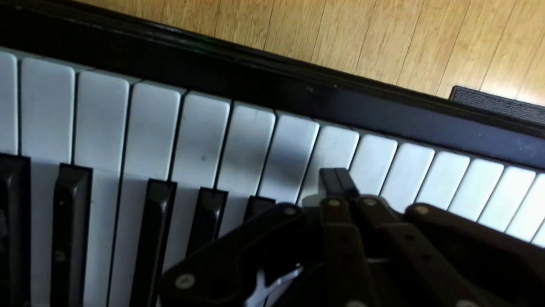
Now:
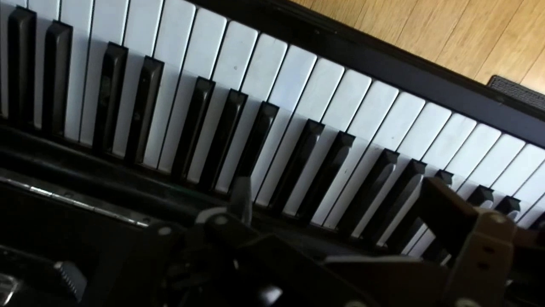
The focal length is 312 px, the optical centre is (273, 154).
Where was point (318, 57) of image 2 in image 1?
[321, 124]
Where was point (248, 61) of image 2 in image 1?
[221, 146]
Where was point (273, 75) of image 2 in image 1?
[260, 159]
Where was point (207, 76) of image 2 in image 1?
[163, 177]
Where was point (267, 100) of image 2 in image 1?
[257, 194]
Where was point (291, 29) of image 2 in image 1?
[276, 91]
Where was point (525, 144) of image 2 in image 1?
out of view
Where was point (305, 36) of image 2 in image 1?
[295, 97]
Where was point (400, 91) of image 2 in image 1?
[436, 151]
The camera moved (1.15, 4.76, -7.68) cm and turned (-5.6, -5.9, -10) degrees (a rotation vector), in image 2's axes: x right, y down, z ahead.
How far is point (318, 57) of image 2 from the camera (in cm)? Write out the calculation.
In image 1: (321, 124)
Lens distortion: small
Corrected for the turn = (321, 124) rotated by (5.6, 5.9, 10) degrees = (363, 104)
Disparity in y = 104 - 57 = 47 px
Pixels from centre = 104 - 154 = -50 px
Depth = (focal length * move down - pixels from centre * move ahead) / disparity = (312 * 4.76 - (-50) * (-7.68)) / 47 = (1485.12 - 384) / 47 = 1101.12 / 47 = 23.4 cm
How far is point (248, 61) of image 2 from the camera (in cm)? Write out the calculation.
In image 1: (221, 146)
Lens distortion: small
Corrected for the turn = (221, 146) rotated by (5.6, 5.9, 10) degrees = (258, 110)
Disparity in y = 110 - 61 = 49 px
Pixels from centre = 110 - 154 = -44 px
Depth = (focal length * move down - pixels from centre * move ahead) / disparity = (312 * 4.76 - (-44) * (-7.68)) / 49 = (1485.12 - 337.92) / 49 = 1147.2 / 49 = 23.4 cm
